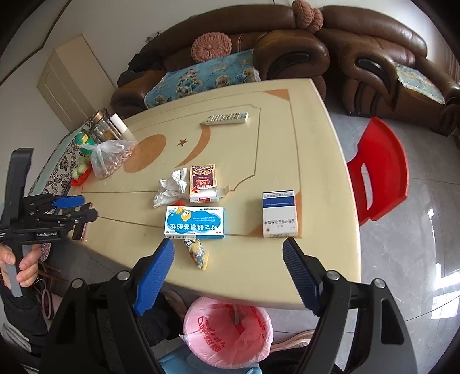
Question: Give the pixel coordinates of a cream table. Format: JSON
Answer: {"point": [310, 161]}

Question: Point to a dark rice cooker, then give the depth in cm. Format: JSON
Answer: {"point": null, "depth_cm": null}

Question: Find a white-and-blue box and give the pixel. Format: JSON
Answer: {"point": [278, 214]}

